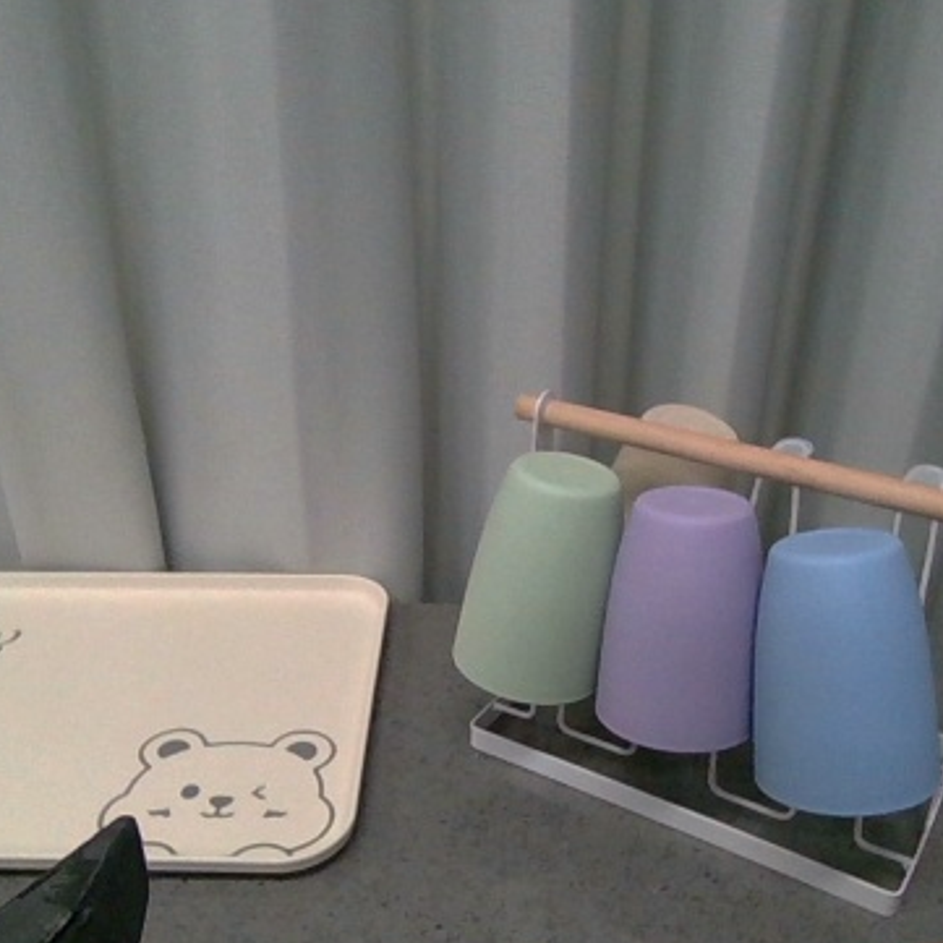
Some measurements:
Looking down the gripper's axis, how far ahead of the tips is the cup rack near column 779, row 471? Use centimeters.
Approx. 37.0 centimetres.
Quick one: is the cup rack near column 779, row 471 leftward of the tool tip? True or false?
False.
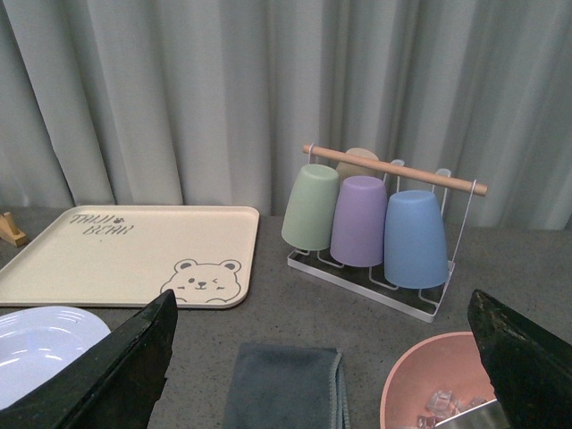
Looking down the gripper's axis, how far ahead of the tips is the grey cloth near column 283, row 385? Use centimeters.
Approx. 16.1 centimetres.
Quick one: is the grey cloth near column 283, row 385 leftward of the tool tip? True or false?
True.
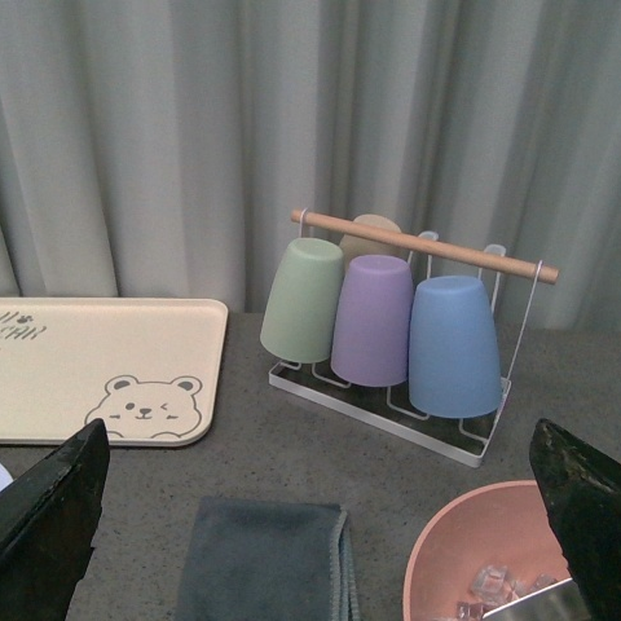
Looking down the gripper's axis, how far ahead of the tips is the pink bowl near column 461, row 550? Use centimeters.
Approx. 12.5 centimetres.
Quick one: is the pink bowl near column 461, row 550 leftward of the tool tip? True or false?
False.
